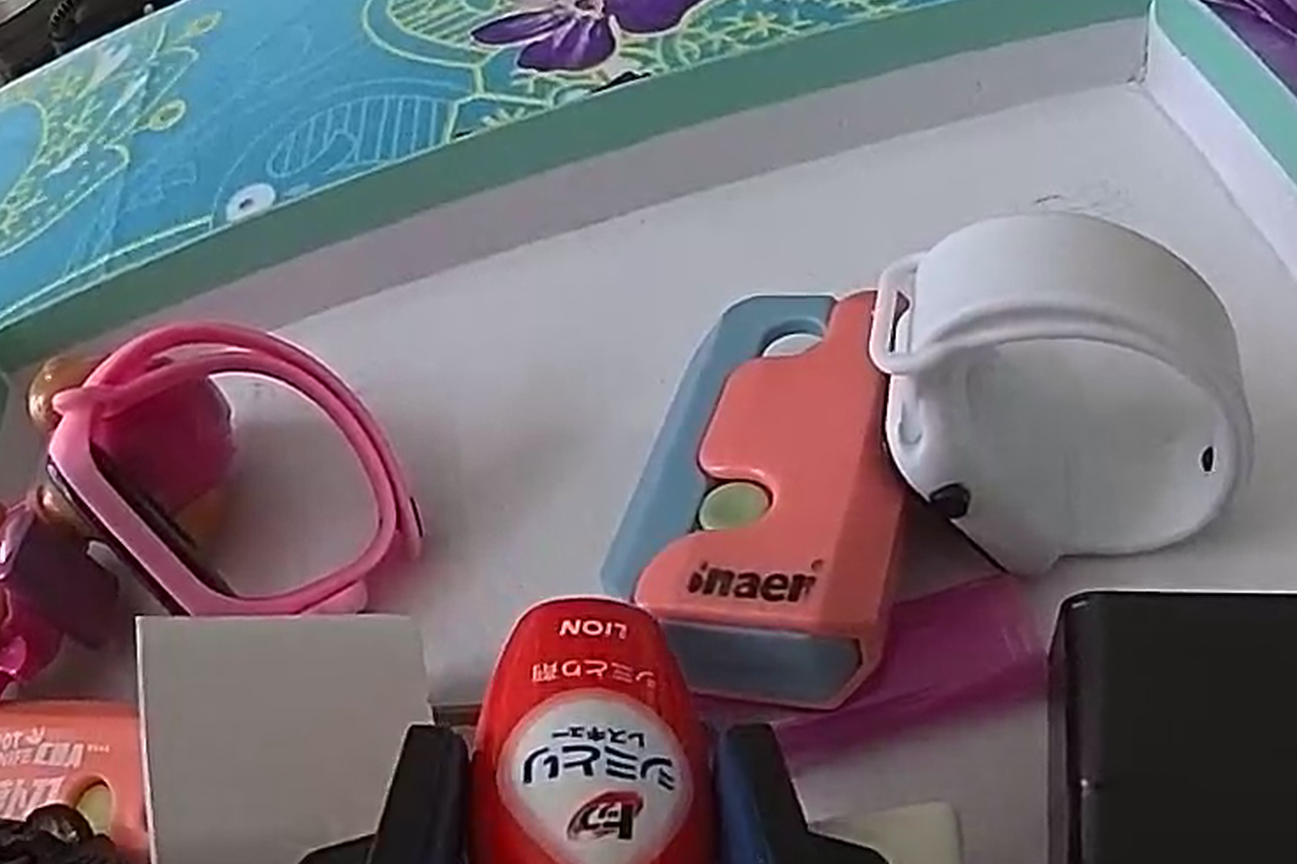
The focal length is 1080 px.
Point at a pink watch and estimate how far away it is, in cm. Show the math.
Pixel: (157, 363)
Edge pixels: (129, 566), (349, 391)
Apparent span = sqrt((349 - 129)^2 + (566 - 391)^2) = 281 px
True span ≈ 4.8 cm
Depth = focal length * true span / apparent span = 1080 * 4.8 / 281 = 18.4 cm
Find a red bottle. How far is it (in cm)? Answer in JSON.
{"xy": [586, 831], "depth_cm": 10.3}
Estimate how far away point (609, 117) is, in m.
0.214
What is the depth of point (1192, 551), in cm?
15.3
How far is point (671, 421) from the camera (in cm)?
17.2
